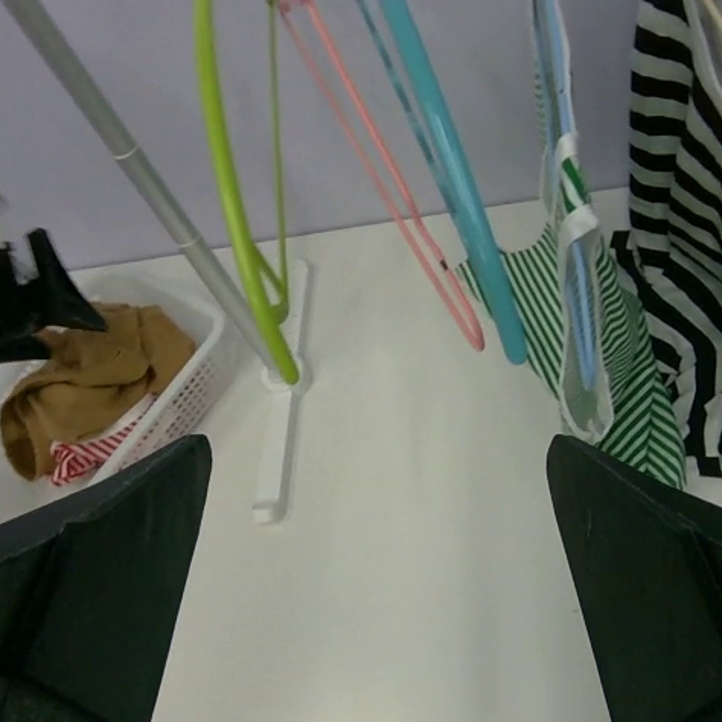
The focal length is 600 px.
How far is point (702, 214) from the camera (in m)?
0.482
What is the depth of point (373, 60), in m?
0.648
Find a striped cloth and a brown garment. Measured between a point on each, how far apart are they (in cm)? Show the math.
Striped cloth: at (640, 427), depth ≈ 54.1 cm
Brown garment: at (98, 373), depth ≈ 66.7 cm
Gap in the image plane ≈ 55.7 cm
Depth gap = 66.7 - 54.1 = 12.6 cm
Distance = √(gap in the image plane² + depth gap²) = √(55.7² + 12.6²) = 57.1 cm
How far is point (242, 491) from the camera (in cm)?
67.7
